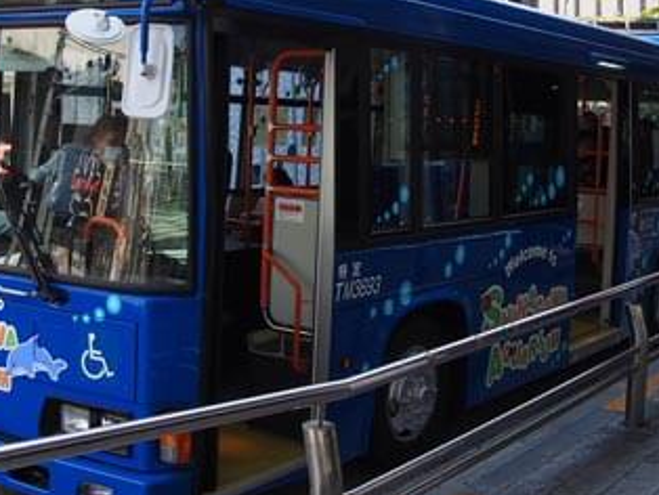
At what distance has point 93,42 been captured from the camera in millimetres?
4388

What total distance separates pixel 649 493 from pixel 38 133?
3210 millimetres

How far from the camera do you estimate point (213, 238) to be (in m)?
4.49

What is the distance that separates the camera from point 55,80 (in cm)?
471

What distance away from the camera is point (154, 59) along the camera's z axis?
4.22m

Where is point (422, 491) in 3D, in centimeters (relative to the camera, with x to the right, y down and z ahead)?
(37, 97, 445)

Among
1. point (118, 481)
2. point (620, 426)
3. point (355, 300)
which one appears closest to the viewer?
point (118, 481)

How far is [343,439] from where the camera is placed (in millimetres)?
5406

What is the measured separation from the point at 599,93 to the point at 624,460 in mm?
3418

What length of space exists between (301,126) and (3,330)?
1.97m

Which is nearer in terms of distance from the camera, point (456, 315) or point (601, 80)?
point (456, 315)

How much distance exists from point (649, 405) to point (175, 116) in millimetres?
3867

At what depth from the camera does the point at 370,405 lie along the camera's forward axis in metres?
5.61

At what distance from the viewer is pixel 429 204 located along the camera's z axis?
5956mm

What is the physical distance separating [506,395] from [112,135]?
4061 mm

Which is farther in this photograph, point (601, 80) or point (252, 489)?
point (601, 80)

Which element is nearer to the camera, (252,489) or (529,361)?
(252,489)

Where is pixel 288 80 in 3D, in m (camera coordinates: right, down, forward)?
(-0.22, -0.91, 6.00)

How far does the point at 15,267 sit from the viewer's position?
475cm

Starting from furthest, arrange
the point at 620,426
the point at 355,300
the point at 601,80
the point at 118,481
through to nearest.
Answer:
the point at 601,80 > the point at 620,426 > the point at 355,300 > the point at 118,481

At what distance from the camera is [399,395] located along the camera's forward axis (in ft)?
19.6

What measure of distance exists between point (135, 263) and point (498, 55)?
296cm

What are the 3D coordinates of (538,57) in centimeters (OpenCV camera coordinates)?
(133, -121, 695)
